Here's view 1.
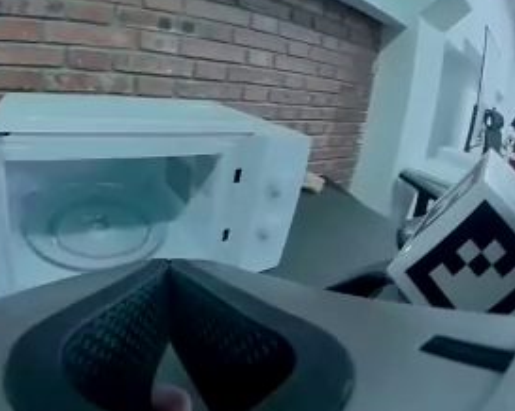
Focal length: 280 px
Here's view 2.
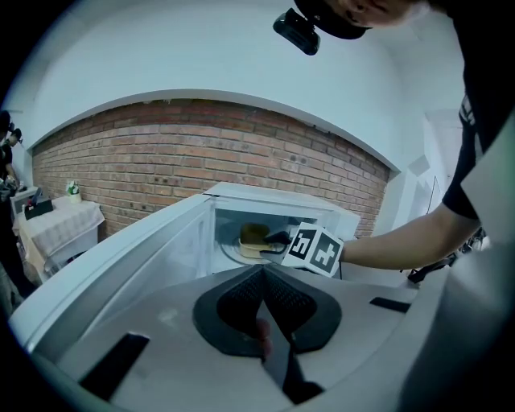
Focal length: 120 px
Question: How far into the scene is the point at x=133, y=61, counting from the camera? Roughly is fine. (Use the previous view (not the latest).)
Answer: ~585 mm

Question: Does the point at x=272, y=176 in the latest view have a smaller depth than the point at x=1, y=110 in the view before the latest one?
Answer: no

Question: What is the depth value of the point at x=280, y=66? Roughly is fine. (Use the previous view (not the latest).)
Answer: ~908 mm

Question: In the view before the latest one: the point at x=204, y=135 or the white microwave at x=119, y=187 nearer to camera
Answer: the point at x=204, y=135

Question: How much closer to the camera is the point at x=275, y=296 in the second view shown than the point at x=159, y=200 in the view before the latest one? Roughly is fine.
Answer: 462 mm

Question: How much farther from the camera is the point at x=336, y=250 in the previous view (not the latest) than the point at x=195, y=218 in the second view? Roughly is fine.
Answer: 474 mm

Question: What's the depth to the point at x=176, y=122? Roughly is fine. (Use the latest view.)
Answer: ~499 mm

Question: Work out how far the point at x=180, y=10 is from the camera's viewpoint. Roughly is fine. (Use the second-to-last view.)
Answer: ~599 mm

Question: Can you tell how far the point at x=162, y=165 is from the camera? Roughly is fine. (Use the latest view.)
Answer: ~549 mm

